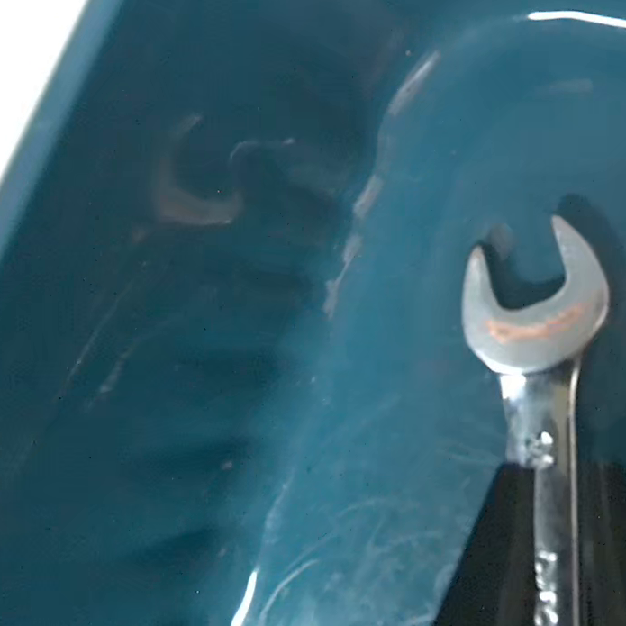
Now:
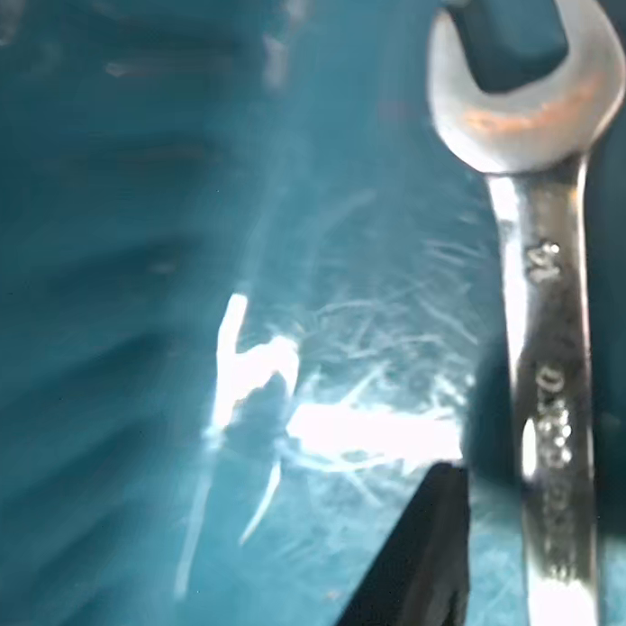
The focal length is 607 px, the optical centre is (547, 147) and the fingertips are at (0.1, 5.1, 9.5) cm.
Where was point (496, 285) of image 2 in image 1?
[492, 477]
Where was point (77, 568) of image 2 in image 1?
out of view
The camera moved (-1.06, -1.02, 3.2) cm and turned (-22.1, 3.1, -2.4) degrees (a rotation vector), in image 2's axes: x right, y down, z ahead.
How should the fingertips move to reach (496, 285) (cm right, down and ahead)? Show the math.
Same point in image 1: (492, 477)
Lens distortion: small, but non-square pixels can throw off triangulation
Depth ≈ 9.9 cm
Right of the camera = (x − centre x) × depth ÷ focal length = (496 − 547) × 9.9 ÷ 607 = -0.8 cm
Down from the camera = (y − centre y) × depth ÷ focal length = (285 − 147) × 9.9 ÷ 607 = 2.3 cm
From the fingertips = (right, down, depth) − fingertips = (-0.8, 2.3, 9.9) − (0.1, 5.1, 9.5) = (-0.9, -2.8, 0.4) cm
Between the fingers? no
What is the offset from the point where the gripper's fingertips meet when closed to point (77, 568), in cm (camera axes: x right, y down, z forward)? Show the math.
Same point in image 1: out of view, so can't triangulate
Depth ≈ 9.5 cm
Right of the camera ≈ -7.4 cm
Down from the camera ≈ 6.1 cm
From the fingertips = (right, down, depth) − fingertips = (-7.4, 6.1, 9.5) − (0.1, 5.1, 9.5) = (-7.5, 1.0, 0.0) cm
Between the fingers? no
